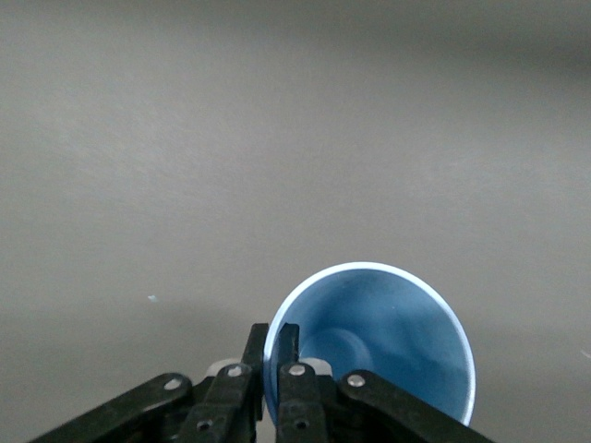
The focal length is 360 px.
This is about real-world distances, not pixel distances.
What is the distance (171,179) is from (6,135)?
16.5 cm

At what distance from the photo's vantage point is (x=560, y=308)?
1.233 feet

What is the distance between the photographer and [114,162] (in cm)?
35.4

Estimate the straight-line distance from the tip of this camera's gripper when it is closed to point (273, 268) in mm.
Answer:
197

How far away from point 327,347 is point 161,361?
0.210 m

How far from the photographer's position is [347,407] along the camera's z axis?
0.106m

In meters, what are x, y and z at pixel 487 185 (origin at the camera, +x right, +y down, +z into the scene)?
(0.199, -0.043, 0.376)

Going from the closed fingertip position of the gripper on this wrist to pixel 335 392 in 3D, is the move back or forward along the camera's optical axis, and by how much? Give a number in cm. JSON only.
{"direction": "back", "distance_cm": 5.0}

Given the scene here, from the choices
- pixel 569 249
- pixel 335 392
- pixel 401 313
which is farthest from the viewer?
pixel 569 249

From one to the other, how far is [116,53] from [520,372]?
529mm

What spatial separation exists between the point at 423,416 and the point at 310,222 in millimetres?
276

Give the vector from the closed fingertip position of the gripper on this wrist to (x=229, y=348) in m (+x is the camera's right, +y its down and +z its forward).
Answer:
(-0.058, 0.060, 0.190)

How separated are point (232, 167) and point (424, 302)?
0.261m

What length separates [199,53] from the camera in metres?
0.364

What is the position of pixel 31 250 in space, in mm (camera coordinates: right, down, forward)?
(-260, 25, 346)

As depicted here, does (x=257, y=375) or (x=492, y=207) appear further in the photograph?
(x=492, y=207)

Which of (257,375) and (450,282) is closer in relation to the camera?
(257,375)

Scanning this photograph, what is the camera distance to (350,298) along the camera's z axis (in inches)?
7.24

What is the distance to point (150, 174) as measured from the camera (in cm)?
35.6

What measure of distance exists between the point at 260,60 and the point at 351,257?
0.730ft

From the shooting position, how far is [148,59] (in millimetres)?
360

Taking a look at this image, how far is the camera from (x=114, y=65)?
1.175 ft

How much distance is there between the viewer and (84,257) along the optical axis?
349mm

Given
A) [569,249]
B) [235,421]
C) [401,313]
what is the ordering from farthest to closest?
1. [569,249]
2. [401,313]
3. [235,421]

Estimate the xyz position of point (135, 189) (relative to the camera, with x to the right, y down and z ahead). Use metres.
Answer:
(-0.162, -0.036, 0.355)

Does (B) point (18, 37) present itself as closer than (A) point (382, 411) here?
No

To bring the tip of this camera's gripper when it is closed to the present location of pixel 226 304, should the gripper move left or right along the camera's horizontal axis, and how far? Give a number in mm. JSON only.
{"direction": "left", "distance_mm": 61}
